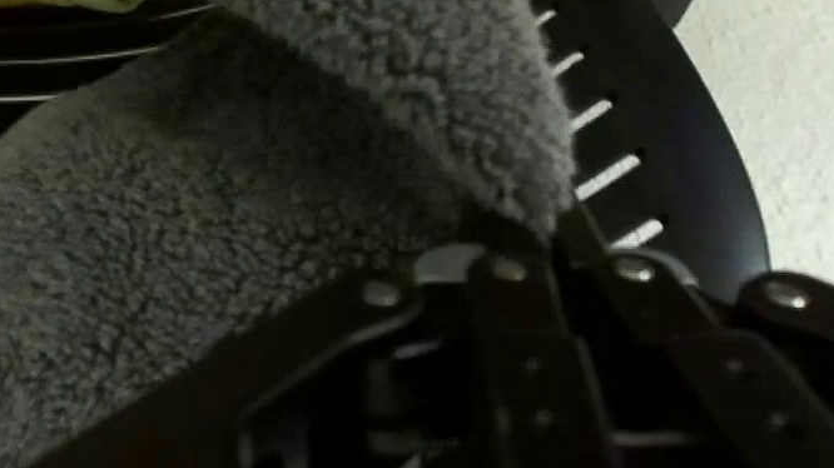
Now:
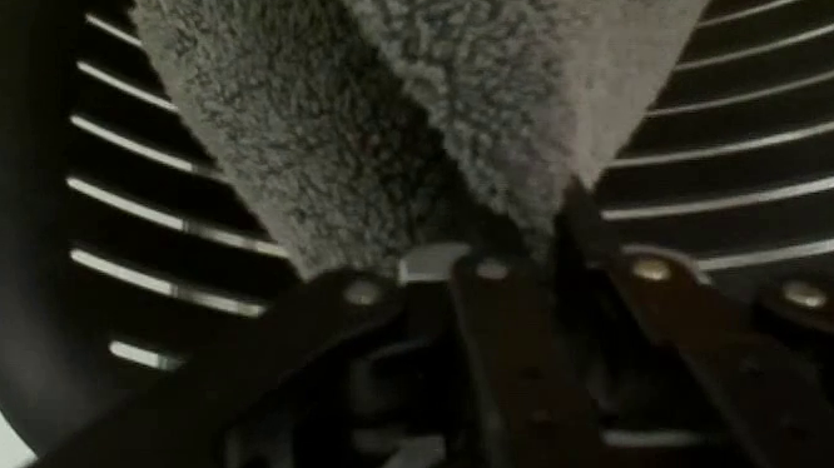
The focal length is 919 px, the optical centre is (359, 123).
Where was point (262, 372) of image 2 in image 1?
on the gripper
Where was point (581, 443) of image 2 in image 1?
on the gripper
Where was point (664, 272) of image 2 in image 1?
on the gripper
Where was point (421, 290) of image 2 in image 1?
on the gripper
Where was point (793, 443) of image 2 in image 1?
on the gripper
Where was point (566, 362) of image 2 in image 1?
on the gripper
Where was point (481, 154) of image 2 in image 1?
moved
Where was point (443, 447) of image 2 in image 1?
on the gripper
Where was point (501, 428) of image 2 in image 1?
on the gripper
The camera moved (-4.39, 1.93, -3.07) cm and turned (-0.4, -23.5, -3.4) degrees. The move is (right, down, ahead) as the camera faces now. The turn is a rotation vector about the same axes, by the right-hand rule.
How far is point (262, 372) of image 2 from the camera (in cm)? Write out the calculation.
Same point in image 1: it moves with the camera, so can't triangulate
Estimated depth ≈ 10.4 cm
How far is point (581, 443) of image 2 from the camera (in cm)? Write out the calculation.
Same point in image 1: it moves with the camera, so can't triangulate
Estimated depth ≈ 8.6 cm
